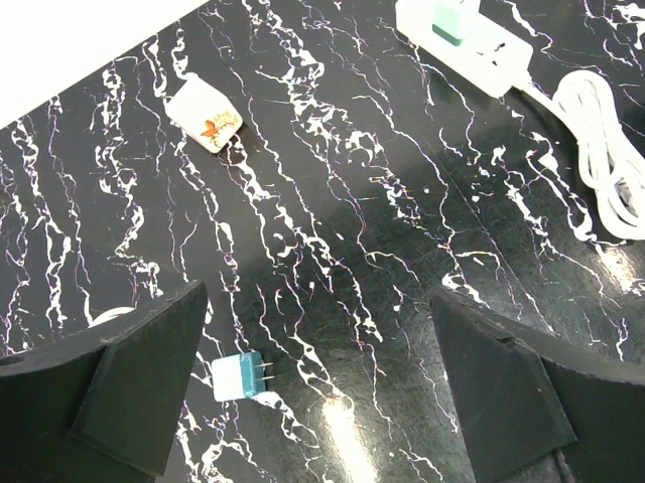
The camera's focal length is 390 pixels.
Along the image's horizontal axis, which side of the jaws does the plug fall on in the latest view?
right
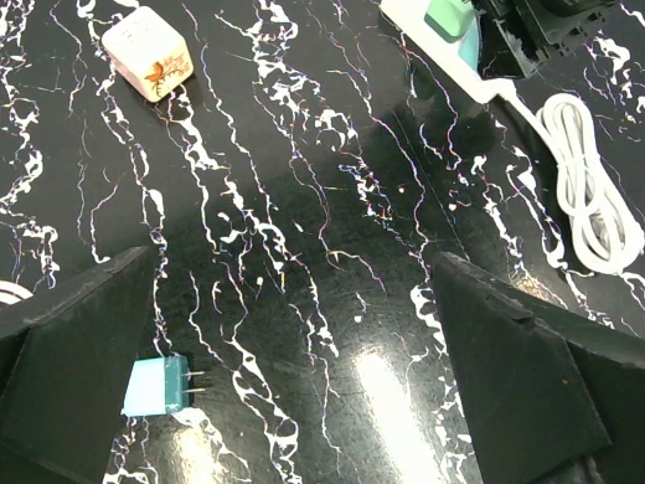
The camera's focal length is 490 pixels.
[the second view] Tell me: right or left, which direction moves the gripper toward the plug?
left
